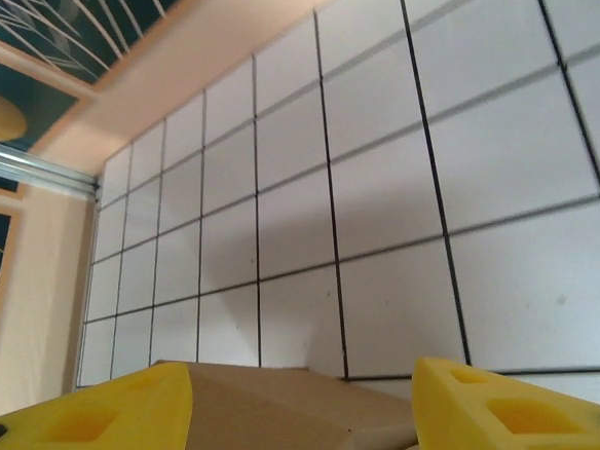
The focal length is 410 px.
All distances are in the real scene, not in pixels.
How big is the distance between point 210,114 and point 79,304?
1.533ft

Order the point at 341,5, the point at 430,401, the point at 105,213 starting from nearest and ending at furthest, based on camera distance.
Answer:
1. the point at 430,401
2. the point at 341,5
3. the point at 105,213

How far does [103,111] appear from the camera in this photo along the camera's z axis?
62.3cm

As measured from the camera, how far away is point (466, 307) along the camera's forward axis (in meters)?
0.287

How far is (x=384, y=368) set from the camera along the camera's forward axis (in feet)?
1.033

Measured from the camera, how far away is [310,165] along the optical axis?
1.365ft

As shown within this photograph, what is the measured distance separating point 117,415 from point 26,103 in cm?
68.7

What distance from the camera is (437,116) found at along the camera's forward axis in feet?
1.110

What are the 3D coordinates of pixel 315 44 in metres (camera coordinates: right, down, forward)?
(0.018, -0.201, 0.455)

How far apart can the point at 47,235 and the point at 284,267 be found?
1.866 ft

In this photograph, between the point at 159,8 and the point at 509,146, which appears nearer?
the point at 509,146

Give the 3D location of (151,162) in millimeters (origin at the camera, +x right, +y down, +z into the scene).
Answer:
(-236, -98, 639)

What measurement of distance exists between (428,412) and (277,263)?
33.5 centimetres

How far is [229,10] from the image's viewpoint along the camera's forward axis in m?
0.464

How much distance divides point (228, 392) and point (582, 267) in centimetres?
22.2

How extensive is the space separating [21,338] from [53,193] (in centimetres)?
27.5

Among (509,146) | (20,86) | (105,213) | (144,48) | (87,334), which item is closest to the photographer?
(509,146)

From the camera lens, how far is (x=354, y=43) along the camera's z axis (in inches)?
16.43

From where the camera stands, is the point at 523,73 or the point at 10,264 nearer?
the point at 523,73

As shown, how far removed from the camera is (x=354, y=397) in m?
0.256

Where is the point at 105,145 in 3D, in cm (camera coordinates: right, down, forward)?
(-34.6, -14.1, 71.2)

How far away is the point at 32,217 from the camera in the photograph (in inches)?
28.83

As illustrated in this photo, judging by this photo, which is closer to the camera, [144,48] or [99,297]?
[144,48]
